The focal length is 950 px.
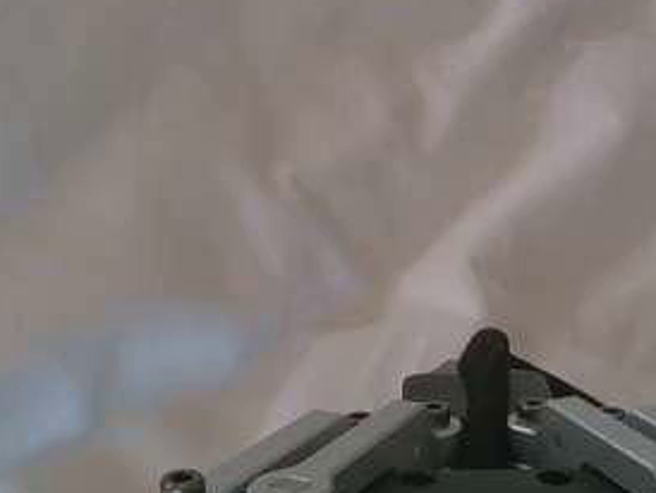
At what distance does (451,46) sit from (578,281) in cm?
13.8

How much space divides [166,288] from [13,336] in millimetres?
45

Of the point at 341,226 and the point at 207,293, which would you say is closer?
the point at 207,293

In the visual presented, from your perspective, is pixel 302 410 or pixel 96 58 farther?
pixel 96 58

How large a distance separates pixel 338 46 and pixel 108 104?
13.1 cm

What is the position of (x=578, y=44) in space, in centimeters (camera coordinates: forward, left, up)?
(50.2, -13.7, 11.1)

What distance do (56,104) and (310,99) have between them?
0.362ft

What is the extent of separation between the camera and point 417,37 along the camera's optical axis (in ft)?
1.404

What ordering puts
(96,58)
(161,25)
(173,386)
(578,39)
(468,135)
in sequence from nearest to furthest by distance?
(173,386), (96,58), (161,25), (468,135), (578,39)

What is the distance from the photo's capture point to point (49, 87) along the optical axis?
269 mm

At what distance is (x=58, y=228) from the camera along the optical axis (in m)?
0.251

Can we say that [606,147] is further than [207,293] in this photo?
Yes

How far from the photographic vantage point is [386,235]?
334 millimetres

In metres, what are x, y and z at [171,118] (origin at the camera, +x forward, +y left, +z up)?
(0.299, 0.049, 0.040)

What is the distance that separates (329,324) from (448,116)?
0.462 feet

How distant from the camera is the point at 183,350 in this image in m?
0.257

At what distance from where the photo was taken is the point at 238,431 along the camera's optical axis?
0.250m

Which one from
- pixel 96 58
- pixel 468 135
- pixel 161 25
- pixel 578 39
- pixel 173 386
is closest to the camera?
pixel 173 386

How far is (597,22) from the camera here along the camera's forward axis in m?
0.537

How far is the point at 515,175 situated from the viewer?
390 mm

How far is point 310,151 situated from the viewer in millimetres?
334

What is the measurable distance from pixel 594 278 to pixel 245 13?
0.171m

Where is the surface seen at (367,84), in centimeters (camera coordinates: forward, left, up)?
(38.2, -1.6, 6.6)
